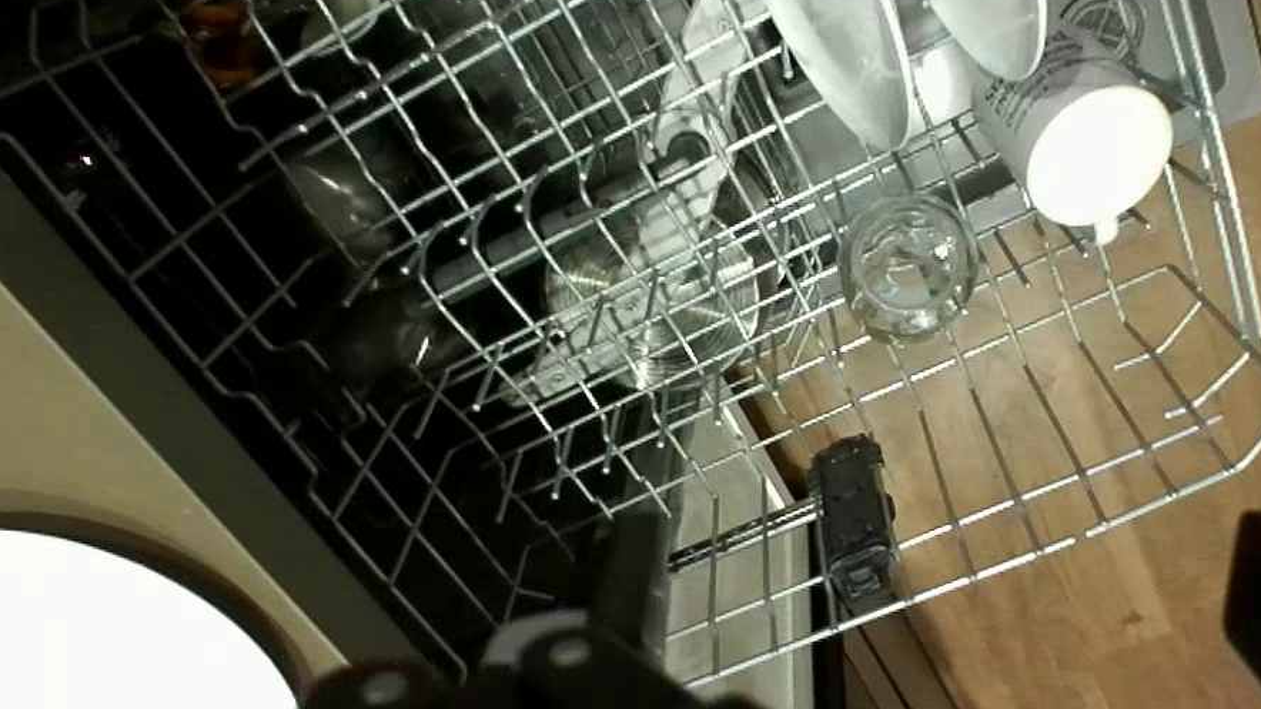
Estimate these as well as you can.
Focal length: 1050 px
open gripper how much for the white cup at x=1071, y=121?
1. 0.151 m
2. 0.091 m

2

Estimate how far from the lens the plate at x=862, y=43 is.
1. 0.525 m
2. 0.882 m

1

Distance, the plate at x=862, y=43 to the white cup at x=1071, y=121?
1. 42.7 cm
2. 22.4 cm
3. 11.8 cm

3

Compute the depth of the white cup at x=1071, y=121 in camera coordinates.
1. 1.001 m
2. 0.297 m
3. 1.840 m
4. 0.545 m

4

